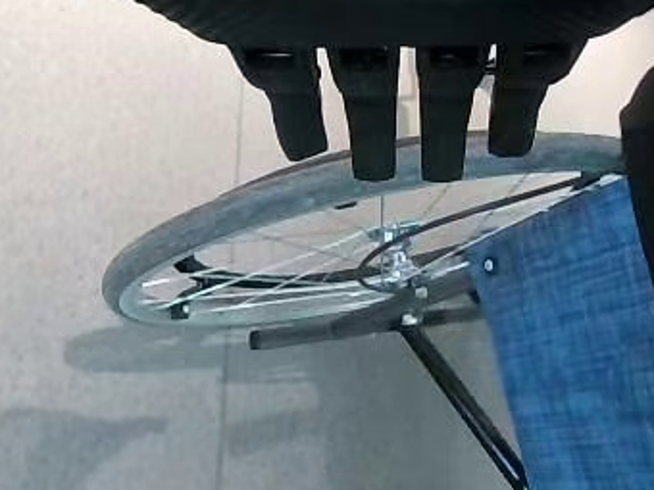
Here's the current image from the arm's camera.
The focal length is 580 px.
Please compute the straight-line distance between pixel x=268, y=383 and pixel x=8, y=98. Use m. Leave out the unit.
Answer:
0.389
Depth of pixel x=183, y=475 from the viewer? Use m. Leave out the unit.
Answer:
0.662
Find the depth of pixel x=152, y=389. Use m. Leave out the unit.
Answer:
0.652
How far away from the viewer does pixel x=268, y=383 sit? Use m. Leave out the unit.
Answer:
0.694
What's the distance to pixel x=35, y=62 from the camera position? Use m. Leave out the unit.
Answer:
0.627
